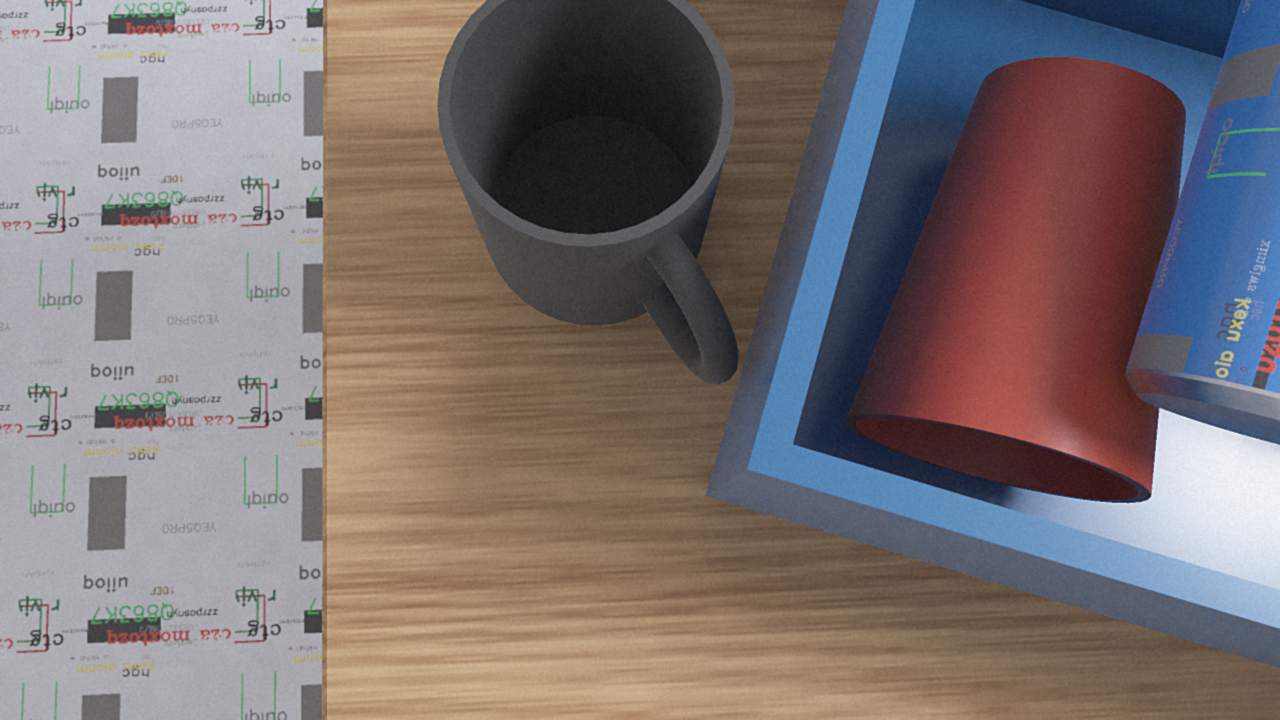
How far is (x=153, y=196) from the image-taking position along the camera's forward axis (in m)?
1.130

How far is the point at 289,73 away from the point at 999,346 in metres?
1.004

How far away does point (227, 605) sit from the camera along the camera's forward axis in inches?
42.04

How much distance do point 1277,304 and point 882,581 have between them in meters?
0.156

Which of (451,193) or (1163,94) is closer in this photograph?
(1163,94)

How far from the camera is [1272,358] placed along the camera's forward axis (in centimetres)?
24.6

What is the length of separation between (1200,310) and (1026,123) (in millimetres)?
82

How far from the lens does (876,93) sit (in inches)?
10.45

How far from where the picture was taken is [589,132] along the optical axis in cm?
38.4

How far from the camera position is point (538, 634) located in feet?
1.185

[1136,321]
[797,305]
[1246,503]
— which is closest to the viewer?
[797,305]

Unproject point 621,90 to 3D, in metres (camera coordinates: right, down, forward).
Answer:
(-0.006, -0.084, 0.361)

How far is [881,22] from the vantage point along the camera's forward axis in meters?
0.268

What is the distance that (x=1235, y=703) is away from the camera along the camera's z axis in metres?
0.362

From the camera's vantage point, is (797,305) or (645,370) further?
(645,370)

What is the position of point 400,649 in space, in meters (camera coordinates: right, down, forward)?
(-0.074, 0.090, 0.360)

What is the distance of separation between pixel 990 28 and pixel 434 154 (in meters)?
0.193
